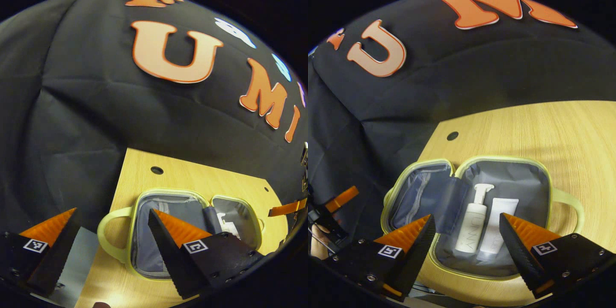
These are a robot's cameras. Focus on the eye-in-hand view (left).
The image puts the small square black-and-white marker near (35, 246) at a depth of 4 cm.
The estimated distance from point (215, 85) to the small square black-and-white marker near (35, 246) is 64 cm.
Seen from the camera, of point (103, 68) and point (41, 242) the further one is point (103, 68).
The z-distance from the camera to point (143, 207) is 32 cm.
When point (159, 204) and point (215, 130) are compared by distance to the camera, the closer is point (159, 204).
